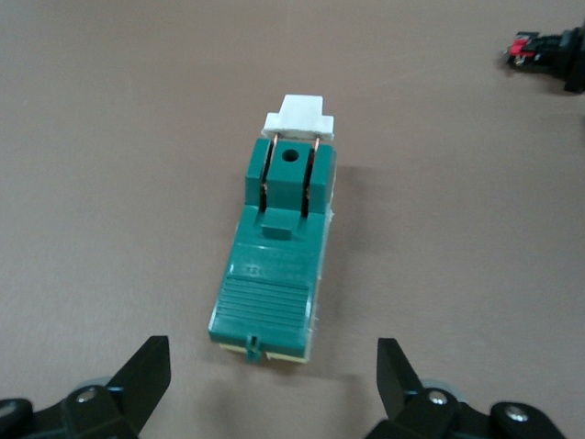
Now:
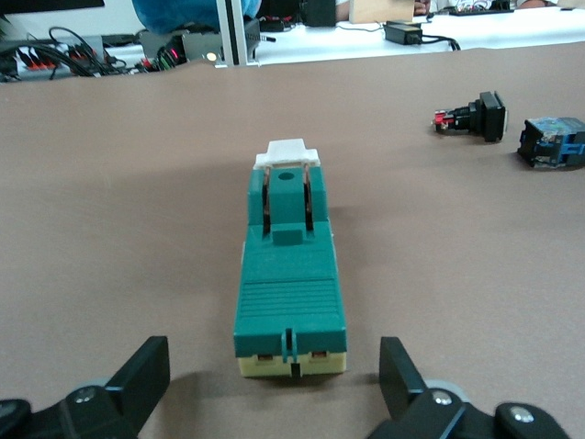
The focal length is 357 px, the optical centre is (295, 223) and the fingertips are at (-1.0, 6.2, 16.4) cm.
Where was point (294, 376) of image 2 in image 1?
[262, 359]
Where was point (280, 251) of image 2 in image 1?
[267, 245]
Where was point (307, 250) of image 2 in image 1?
[293, 249]
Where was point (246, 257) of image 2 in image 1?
[235, 245]
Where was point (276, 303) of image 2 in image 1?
[250, 306]
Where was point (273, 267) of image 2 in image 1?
[256, 264]
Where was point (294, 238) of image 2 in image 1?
[282, 234]
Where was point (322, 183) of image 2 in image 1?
[326, 174]
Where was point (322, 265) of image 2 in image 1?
[302, 271]
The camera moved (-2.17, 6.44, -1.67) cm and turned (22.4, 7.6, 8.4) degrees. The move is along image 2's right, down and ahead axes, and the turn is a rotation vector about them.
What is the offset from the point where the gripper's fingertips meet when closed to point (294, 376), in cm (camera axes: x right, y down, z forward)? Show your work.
In image 1: (262, 359)
Lens distortion: small
With the camera's turn undone = (262, 359) rotated by (-22.4, -7.6, -8.4) degrees = (235, 573)
Shift in y = 573 - 376 = 197 px
Pixels from centre = 573 - 223 = 350 px
Depth = (focal length · move down - pixels from centre · move ahead) / shift = (357 · 6.44 - 350 · (-1.67)) / 197 = (2299.08 - (-584.5)) / 197 = 2883.58 / 197 = 14.6 cm
Right of the camera = (x - centre x) · depth / focal length = (294 - 295) · 14.6 / 357 = 0.0 cm
Down from the camera = (y - centre y) · depth / focal length = (376 - 223) · 14.6 / 357 = 6.3 cm
From the fingertips = (right, down, depth) - fingertips = (0.0, 6.3, 14.6) - (-1.0, 6.2, 16.4) = (1.0, 0.1, -1.8) cm
If I closed now, would that point be between the fingertips? yes
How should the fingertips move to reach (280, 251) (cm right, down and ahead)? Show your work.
In image 1: (267, 245)
Lens distortion: small
With the camera's turn undone = (267, 245) rotated by (-22.4, -7.6, -8.4) degrees = (227, 407)
Shift in y = 407 - 251 = 156 px
Pixels from centre = 407 - 223 = 184 px
Depth = (focal length · move down - pixels from centre · move ahead) / shift = (357 · 6.44 - 184 · (-1.67)) / 156 = (2299.08 - (-307.28)) / 156 = 2606.36 / 156 = 16.7 cm
Right of the camera = (x - centre x) · depth / focal length = (280 - 295) · 16.7 / 357 = -0.7 cm
Down from the camera = (y - centre y) · depth / focal length = (251 - 223) · 16.7 / 357 = 1.3 cm
From the fingertips = (right, down, depth) - fingertips = (-0.7, 1.3, 16.7) - (-1.0, 6.2, 16.4) = (0.3, -4.9, 0.3) cm
If I closed now, would that point be between the fingertips? no
